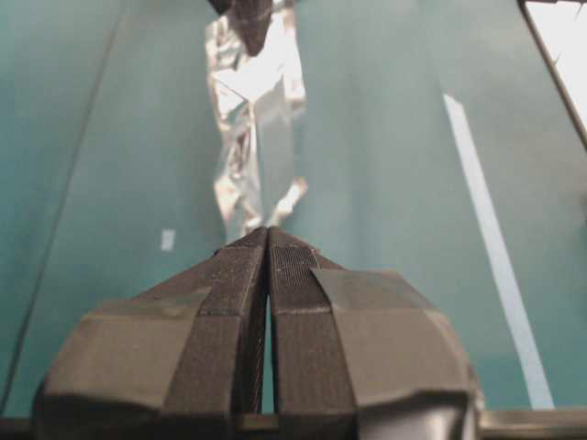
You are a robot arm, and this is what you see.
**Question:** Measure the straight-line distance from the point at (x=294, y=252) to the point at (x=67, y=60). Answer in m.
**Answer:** about 0.506 m

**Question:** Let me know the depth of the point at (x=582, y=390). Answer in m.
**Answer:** about 0.367 m

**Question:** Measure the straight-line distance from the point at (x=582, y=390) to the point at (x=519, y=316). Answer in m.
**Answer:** about 0.060 m

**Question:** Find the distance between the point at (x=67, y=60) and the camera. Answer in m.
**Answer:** about 0.554 m

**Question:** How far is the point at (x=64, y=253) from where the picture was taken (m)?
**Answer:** about 0.403 m

